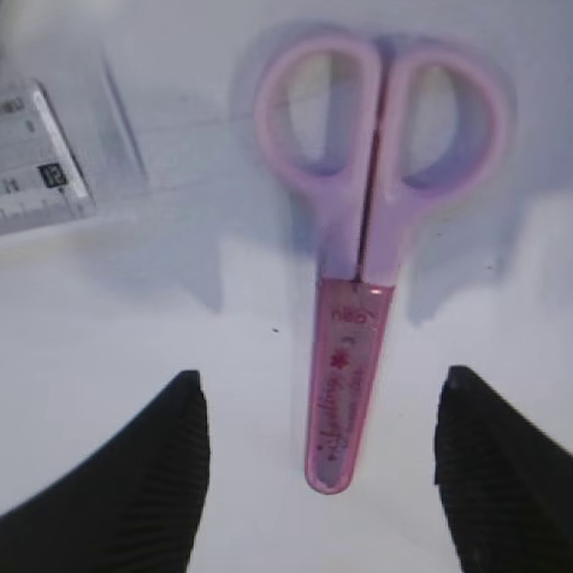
Compute the x-y correction (gripper frame, no approach) needed to point the gripper at the ruler at pixel (3, 164). In millimeters, please. Just the number. Count right and down as positive. (-66, -40)
